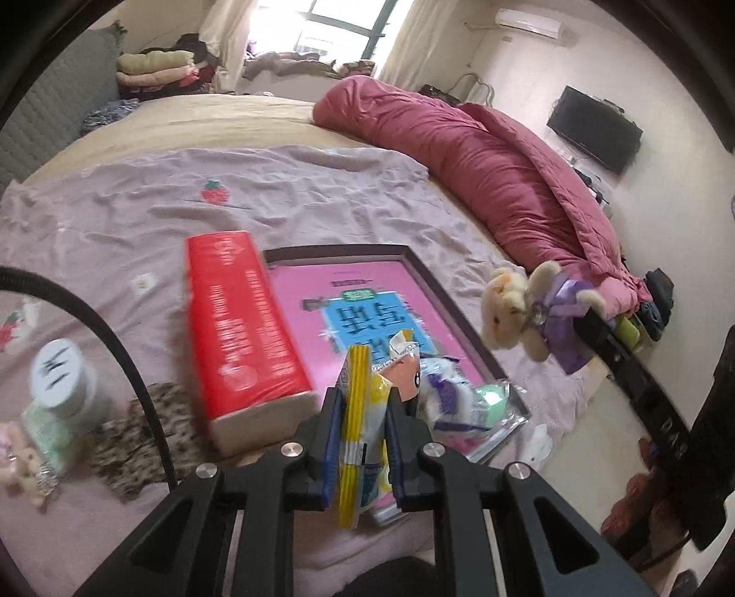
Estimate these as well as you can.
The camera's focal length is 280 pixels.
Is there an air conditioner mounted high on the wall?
Yes, a white air conditioner is mounted high on the wall.
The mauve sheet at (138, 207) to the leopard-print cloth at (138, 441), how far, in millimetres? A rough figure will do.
383 mm
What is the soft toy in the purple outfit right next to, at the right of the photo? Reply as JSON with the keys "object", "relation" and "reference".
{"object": "soft toy in a purple outfit", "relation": "next to", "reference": "black gripper arm"}
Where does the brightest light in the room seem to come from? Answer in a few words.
The window at the back
